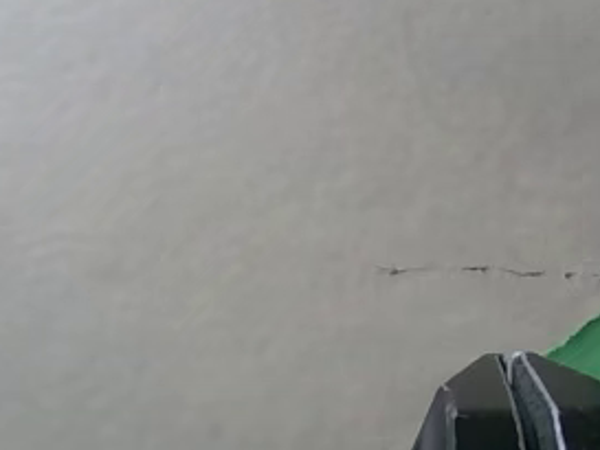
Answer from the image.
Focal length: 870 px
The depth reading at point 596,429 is 0.069 m.
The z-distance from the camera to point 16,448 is 0.106 m.
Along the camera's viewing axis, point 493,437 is 0.071 m out.
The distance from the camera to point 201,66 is 0.141 m.
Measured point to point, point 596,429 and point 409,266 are 0.046 m apart.
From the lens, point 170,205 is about 0.125 m away.
